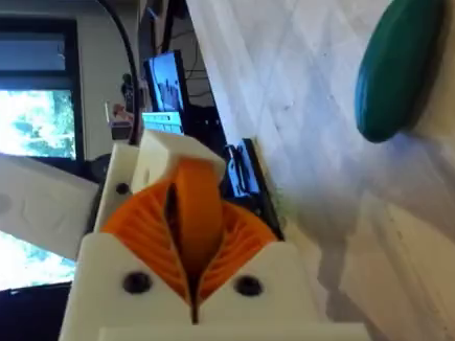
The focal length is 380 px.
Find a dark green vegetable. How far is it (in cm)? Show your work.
Position in the image: (397, 66)
Endpoints: (364, 54), (430, 79)
Size in pixels = sqrt((430 - 364)**2 + (79 - 54)**2) = 71 px
True size ~ 4.0 cm
Distance = focal length * true size / size in pixels = 380 * 4.0 / 71 = 21.4 cm
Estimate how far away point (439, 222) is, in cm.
21.8
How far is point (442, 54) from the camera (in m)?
0.210
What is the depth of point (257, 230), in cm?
17.2
